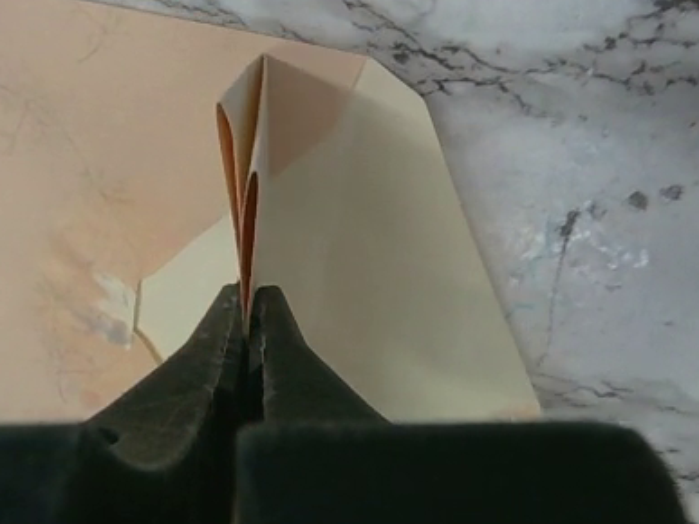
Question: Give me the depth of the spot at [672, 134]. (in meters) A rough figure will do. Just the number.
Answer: 0.16

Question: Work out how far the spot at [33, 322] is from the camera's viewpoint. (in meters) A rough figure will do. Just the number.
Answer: 0.20

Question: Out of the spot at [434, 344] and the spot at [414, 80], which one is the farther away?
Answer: spot at [434, 344]

